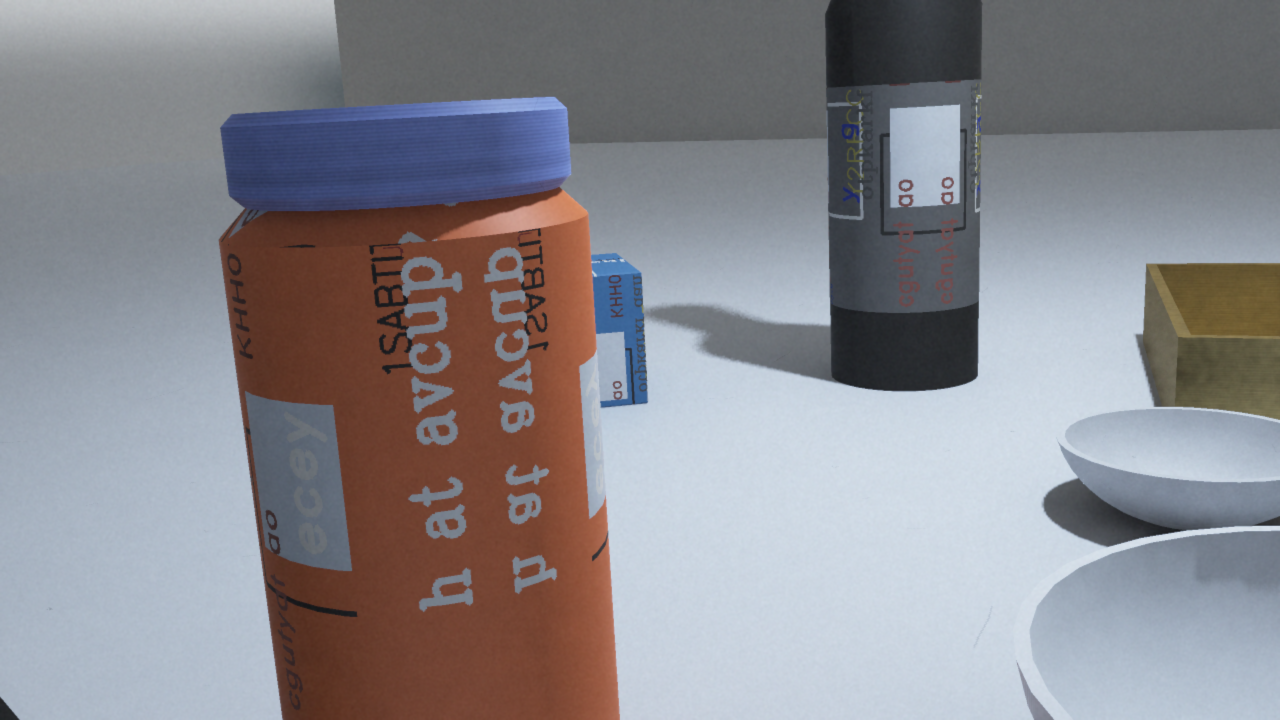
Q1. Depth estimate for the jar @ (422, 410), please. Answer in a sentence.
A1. It's 177 mm away.

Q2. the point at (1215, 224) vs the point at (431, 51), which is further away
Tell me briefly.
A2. The point at (431, 51), I'd say.

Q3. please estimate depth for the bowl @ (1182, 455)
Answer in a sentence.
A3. It's roughly 430 mm from the lens.

